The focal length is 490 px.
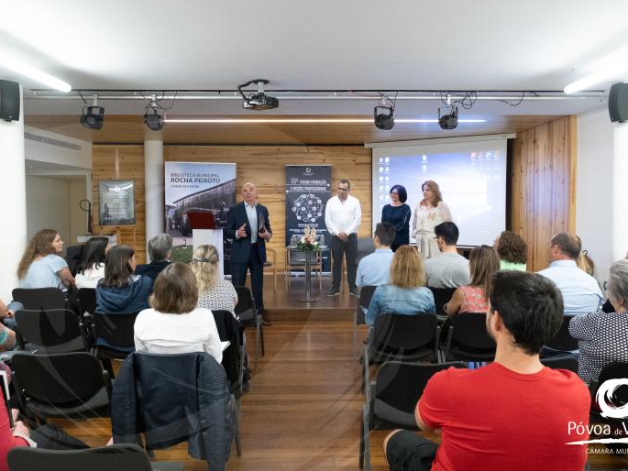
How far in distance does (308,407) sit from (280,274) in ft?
20.2

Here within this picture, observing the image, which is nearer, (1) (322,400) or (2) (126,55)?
(1) (322,400)

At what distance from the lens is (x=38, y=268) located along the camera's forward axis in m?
4.22

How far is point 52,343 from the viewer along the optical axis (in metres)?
3.47

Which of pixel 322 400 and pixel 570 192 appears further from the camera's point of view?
pixel 570 192

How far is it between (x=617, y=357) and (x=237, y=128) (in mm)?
7074

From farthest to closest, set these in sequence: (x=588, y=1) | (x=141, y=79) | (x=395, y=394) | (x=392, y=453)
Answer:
(x=141, y=79), (x=588, y=1), (x=395, y=394), (x=392, y=453)

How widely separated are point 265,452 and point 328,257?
6.56 meters

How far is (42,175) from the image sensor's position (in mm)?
10320

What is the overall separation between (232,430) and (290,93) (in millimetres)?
4148

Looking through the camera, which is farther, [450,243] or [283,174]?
[283,174]

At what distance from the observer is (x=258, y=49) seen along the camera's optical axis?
415 centimetres

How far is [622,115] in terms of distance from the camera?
5.02 meters

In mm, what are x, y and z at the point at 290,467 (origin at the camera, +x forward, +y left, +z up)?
(2717, 132, -1290)

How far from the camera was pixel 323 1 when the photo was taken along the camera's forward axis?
3.15 meters

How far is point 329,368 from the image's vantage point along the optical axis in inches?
172

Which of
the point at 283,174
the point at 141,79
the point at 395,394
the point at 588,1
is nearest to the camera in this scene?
the point at 395,394

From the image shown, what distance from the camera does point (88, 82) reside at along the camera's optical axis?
5.14 m

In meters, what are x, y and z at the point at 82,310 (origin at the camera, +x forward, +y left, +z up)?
(4.20, 1.96, -0.63)

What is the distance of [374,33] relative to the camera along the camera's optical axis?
3.75m

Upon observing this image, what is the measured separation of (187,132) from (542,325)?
26.7 ft

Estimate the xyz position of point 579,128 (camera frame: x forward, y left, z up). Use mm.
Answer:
(6685, -3687, 1480)

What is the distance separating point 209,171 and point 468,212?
4.95 meters
